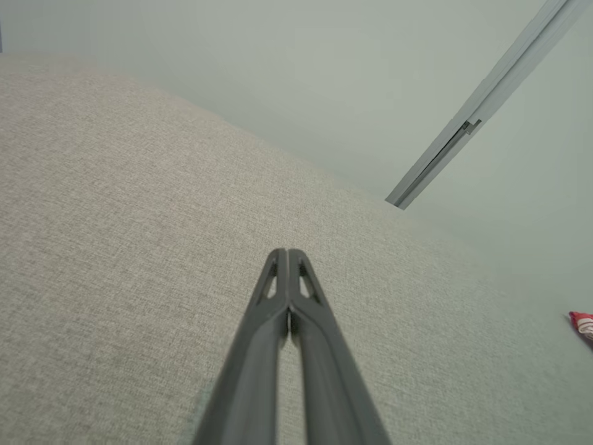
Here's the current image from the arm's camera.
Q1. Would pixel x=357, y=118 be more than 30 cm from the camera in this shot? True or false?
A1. true

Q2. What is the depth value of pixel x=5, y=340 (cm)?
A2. 12.7

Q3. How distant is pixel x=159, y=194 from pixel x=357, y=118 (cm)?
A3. 50.5

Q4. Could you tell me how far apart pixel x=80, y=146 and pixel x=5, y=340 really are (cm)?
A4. 15.8

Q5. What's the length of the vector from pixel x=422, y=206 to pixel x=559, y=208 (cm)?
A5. 31.3

